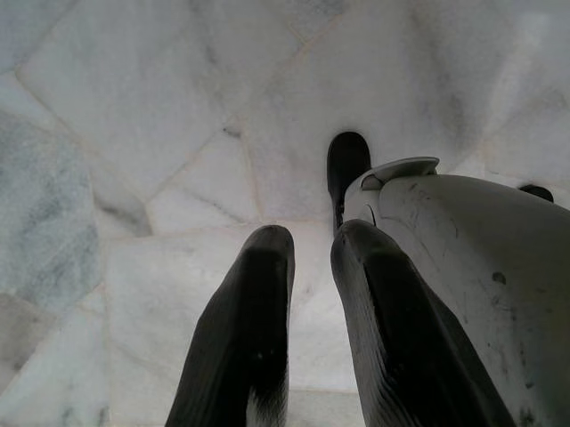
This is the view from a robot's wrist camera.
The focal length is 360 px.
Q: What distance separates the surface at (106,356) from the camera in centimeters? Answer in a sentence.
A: From the lens, the surface at (106,356) is about 71.8 cm away.
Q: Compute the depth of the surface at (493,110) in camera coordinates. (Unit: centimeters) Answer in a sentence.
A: From the viewpoint of this photo, the surface at (493,110) is 60.5 cm away.
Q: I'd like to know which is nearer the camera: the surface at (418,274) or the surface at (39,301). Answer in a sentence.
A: Comparing the surface at (418,274) with the surface at (39,301), the nearer to the camera is the surface at (418,274).
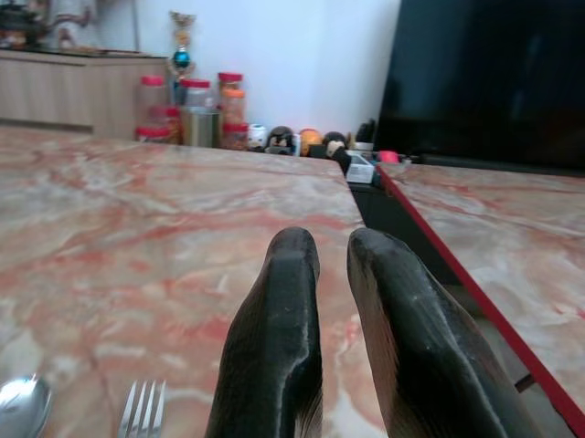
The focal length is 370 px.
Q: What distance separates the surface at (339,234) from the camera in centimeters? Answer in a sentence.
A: From the lens, the surface at (339,234) is about 49.8 cm away.
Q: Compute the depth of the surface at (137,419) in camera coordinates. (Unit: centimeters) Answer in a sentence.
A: From the viewpoint of this photo, the surface at (137,419) is 22.7 cm away.
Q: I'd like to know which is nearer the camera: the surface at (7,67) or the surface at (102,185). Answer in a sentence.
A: Comparing the surface at (7,67) with the surface at (102,185), the nearer to the camera is the surface at (102,185).
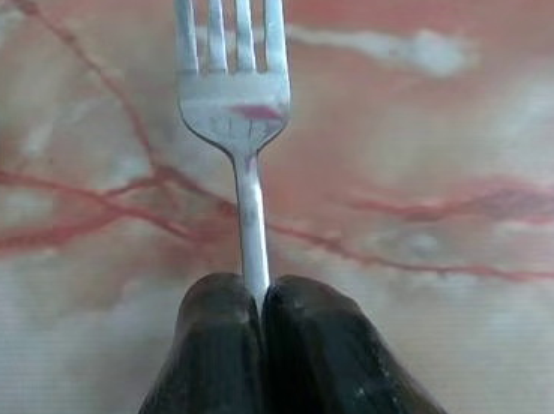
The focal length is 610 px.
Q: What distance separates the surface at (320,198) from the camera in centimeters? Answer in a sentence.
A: From the lens, the surface at (320,198) is about 14.6 cm away.
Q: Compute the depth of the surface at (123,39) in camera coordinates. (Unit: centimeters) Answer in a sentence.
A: From the viewpoint of this photo, the surface at (123,39) is 17.3 cm away.
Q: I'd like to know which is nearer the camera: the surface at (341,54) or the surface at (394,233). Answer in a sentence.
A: Comparing the surface at (341,54) with the surface at (394,233), the nearer to the camera is the surface at (394,233).
